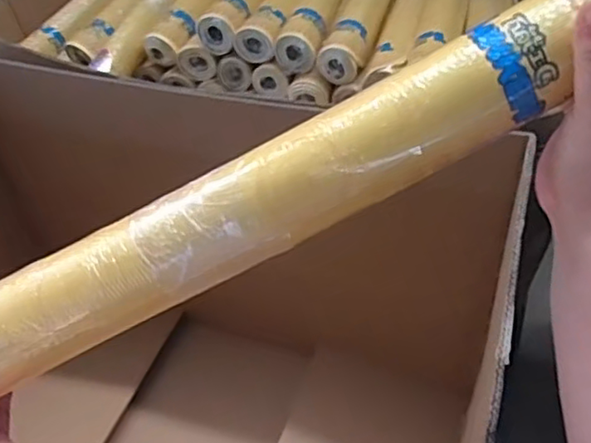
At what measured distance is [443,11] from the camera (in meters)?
1.00

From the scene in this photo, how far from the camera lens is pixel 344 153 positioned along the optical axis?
1.078 ft

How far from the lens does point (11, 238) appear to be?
1166 millimetres

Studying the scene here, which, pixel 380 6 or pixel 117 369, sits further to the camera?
pixel 117 369

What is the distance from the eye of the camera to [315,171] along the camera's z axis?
33.1cm

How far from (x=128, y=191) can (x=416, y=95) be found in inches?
37.65

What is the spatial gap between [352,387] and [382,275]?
229 millimetres

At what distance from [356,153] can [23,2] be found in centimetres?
105.3

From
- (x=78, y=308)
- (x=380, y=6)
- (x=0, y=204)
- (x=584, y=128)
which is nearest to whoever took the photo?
(x=584, y=128)

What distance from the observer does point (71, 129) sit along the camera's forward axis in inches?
44.96

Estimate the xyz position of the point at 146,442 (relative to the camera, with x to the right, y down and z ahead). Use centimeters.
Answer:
(-27.6, 41.2, 111.0)

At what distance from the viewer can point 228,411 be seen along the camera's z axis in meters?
1.14

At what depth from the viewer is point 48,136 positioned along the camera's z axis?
1135 millimetres

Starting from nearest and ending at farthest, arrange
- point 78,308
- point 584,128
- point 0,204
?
point 584,128 → point 78,308 → point 0,204

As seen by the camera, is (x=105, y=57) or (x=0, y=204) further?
(x=0, y=204)

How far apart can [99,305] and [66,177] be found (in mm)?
887

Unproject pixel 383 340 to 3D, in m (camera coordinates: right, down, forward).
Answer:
(0.174, 0.235, 1.165)

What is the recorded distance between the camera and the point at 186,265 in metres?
0.34

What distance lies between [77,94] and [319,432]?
2.489 ft

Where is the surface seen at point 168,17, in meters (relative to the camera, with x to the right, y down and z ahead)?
(-0.215, -0.343, 1.053)

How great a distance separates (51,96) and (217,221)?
2.925 feet

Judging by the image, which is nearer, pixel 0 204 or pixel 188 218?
pixel 188 218

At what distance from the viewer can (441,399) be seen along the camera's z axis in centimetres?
113.7
